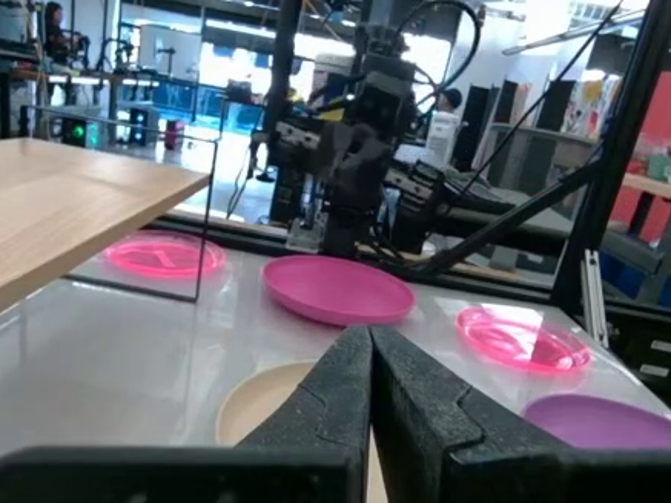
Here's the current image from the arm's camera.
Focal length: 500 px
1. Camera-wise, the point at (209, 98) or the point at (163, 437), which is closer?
the point at (163, 437)
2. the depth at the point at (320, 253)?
around 0.80 metres
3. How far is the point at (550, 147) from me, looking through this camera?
around 2.44 metres
